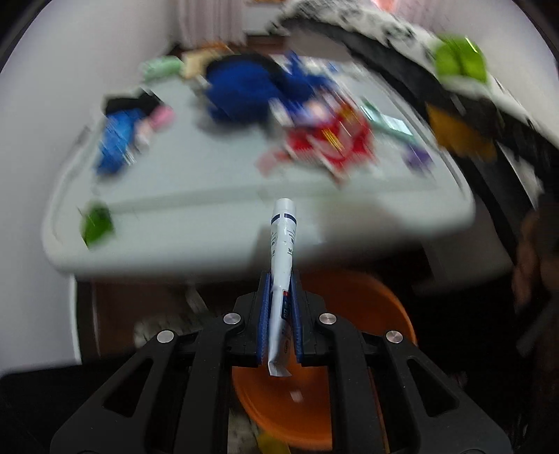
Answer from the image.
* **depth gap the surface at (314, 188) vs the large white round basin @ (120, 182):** Not in this picture.
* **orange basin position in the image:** (367, 300)
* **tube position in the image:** (283, 251)
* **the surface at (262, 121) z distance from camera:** 25 centimetres.
